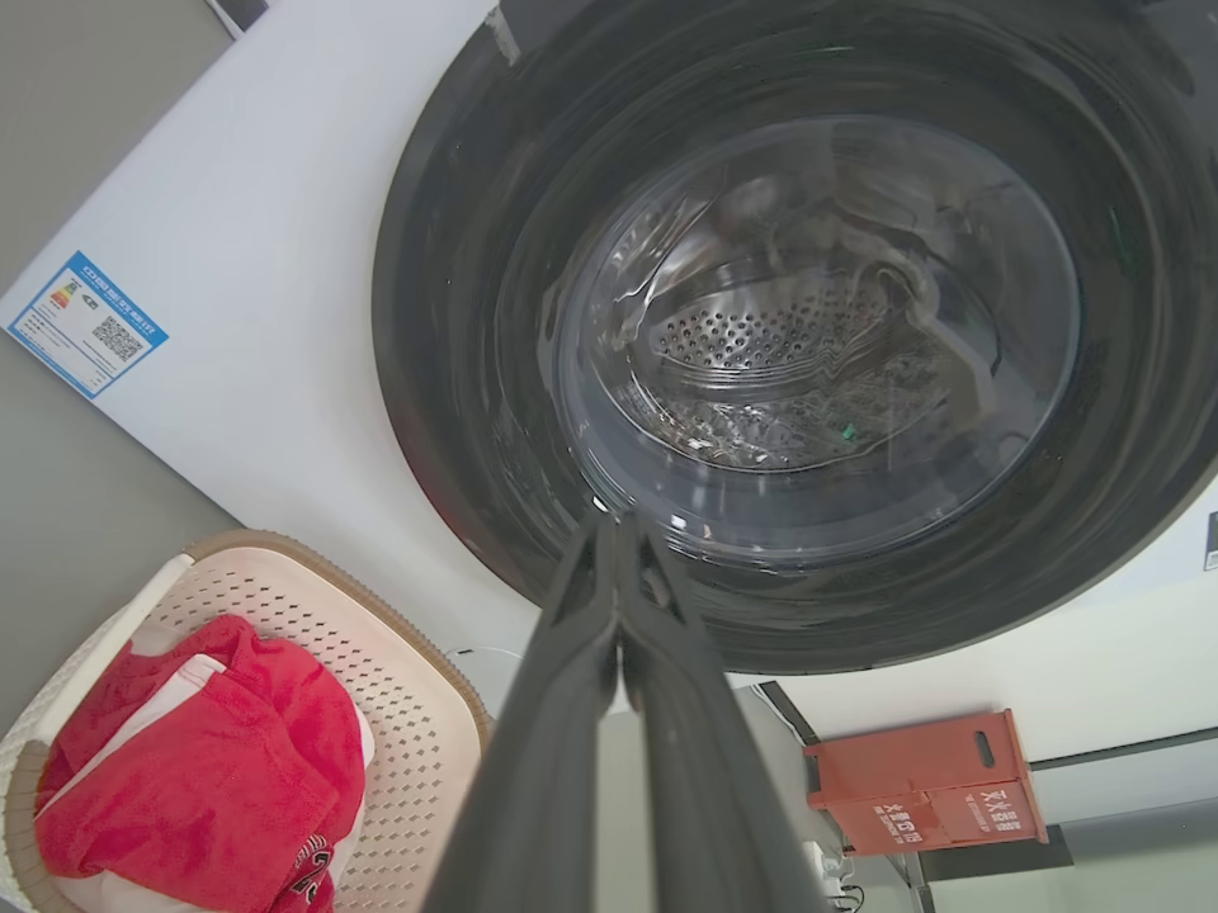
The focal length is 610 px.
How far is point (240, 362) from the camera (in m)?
0.390
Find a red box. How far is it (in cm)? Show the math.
Position in the image: (920, 780)
Edges: (808, 798), (1027, 775)
Size in pixels = sqrt((1027 - 808)^2 + (798 - 775)^2) = 220 px
Real size ≈ 41.8 cm
Depth = focal length * real size / size in pixels = 610 * 41.8 / 220 = 115.9 cm
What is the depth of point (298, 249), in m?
0.342
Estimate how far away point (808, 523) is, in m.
0.445
